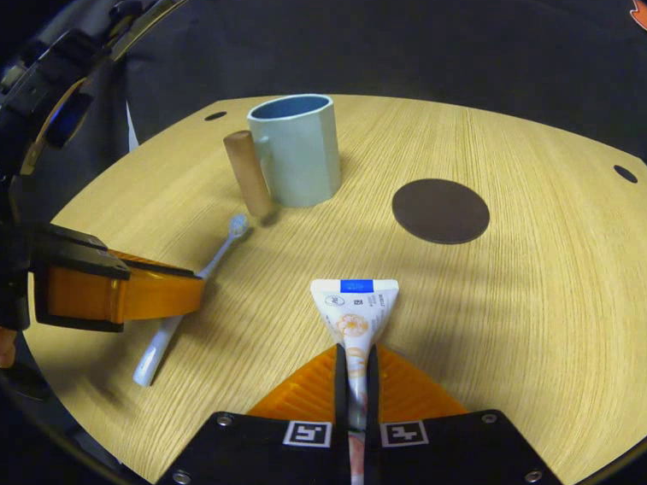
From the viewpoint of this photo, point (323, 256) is 22 cm away.
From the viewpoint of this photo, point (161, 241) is 26 cm away.
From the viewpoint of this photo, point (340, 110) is 44 cm away.
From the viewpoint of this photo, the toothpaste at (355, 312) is 15 cm away.
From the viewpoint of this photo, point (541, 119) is 34 cm away.
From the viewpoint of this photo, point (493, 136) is 33 cm away.
